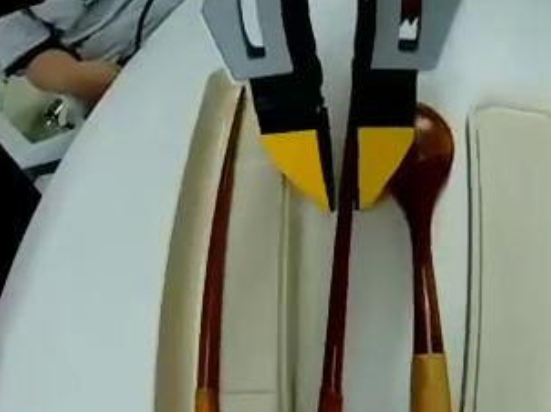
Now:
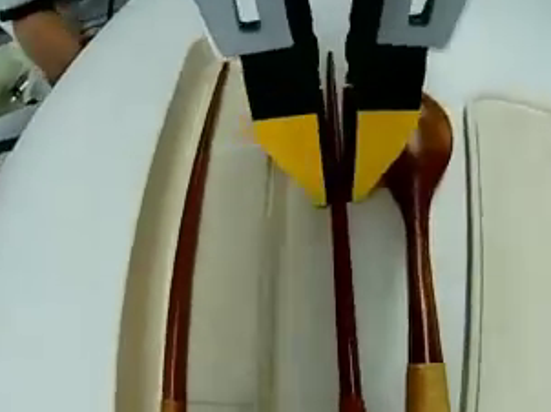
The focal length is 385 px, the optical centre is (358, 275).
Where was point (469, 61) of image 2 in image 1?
[473, 69]
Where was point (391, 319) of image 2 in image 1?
[397, 316]
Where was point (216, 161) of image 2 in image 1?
[239, 177]
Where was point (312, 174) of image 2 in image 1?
[317, 184]
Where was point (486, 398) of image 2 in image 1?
[485, 388]
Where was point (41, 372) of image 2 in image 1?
[83, 370]
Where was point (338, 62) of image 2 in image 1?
[349, 82]
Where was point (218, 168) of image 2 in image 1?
[242, 185]
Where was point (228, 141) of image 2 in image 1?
[250, 158]
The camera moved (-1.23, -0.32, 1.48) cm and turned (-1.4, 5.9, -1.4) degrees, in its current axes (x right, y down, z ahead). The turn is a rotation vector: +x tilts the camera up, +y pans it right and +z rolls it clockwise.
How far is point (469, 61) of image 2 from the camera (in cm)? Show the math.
Match in image 1: (473, 69)
Lens distortion: too large to triangulate
Depth by eye: about 18.8 cm
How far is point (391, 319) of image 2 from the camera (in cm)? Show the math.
Match in image 1: (397, 316)
Lens distortion: small
With the camera's turn undone = (397, 316) rotated by (1.4, -5.9, 1.4) degrees = (356, 307)
Disparity in x = 356 - 391 = -35 px
Pixels from centre = 356 - 358 = -2 px
Depth = (focal length * move right - pixels from centre * move ahead) / disparity = (385 * (-1.23) - (-2) * 1.48) / (-35) = (-473.55 - (-2.96)) / (-35) = -470.59 / (-35) = 13.4 cm
